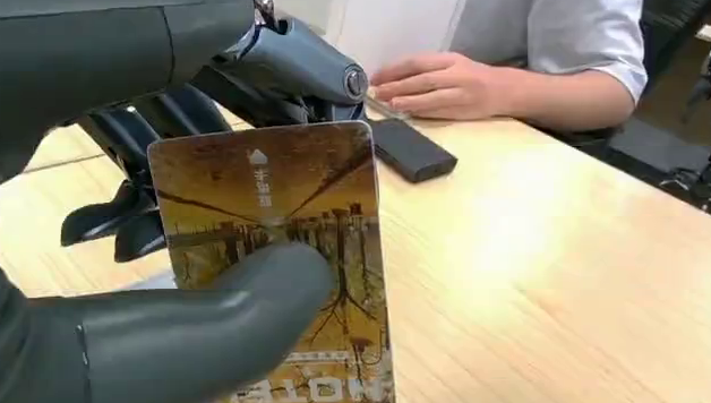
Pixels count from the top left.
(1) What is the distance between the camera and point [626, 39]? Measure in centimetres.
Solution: 55.4
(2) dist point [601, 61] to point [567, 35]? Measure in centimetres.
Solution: 4.9
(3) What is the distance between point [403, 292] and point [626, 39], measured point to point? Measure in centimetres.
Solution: 46.5
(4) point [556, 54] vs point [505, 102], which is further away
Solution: point [556, 54]
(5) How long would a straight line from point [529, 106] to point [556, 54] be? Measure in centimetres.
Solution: 11.9
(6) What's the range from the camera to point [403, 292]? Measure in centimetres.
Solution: 26.4
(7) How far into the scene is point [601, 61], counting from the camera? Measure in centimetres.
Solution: 55.9
